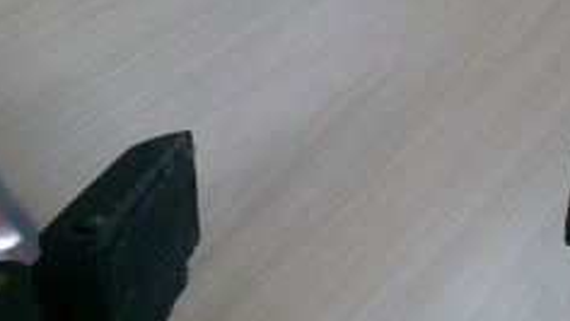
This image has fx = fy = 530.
The estimated depth of the surface at (237, 314) from the camera is 9.4 inches.
The z-distance from the camera to the surface at (124, 314) is 2.9 inches.
Looking through the camera, the surface at (472, 56) is about 12.0 inches away.
From the lens, the surface at (105, 34) is about 10.9 inches away.
From the camera's viewpoint, the farther of the surface at (293, 232) and the surface at (167, 225) is the surface at (293, 232).
In camera coordinates, the surface at (114, 288) has a depth of 2.8 inches.
The real-world distance between the surface at (124, 314) and the surface at (114, 288) is approximately 0.2 inches.
As the crow flies, the surface at (105, 34) to the surface at (167, 225) is 8.4 inches.
